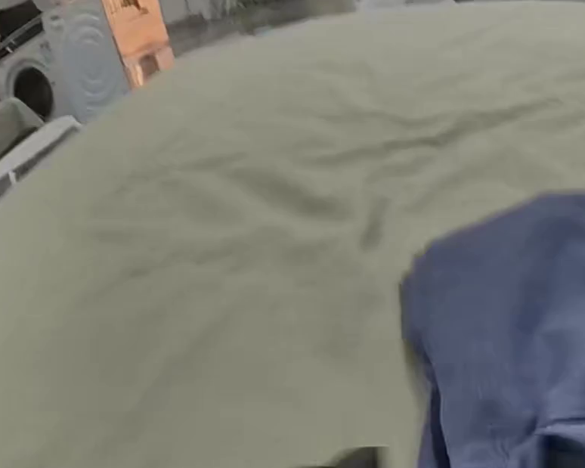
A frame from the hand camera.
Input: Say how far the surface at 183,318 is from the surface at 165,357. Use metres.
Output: roughly 0.027 m
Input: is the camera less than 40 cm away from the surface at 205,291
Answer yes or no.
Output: yes
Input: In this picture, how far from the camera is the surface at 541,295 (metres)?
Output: roughly 0.148 m
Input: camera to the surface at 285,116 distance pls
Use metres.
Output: roughly 0.455 m
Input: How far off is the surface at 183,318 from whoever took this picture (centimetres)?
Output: roughly 24.6 cm
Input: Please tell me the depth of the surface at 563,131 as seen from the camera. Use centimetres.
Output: roughly 28.2 cm
